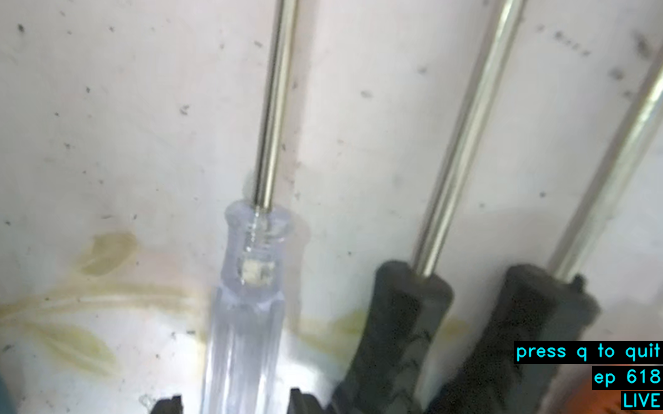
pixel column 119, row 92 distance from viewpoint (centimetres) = 9
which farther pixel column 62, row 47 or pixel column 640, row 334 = pixel column 640, row 334
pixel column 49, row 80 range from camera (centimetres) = 9
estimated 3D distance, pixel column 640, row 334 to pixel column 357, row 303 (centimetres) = 6
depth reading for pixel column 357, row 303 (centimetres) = 11
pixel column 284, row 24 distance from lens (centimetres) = 9
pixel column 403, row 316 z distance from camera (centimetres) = 10
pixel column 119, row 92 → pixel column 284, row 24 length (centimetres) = 4
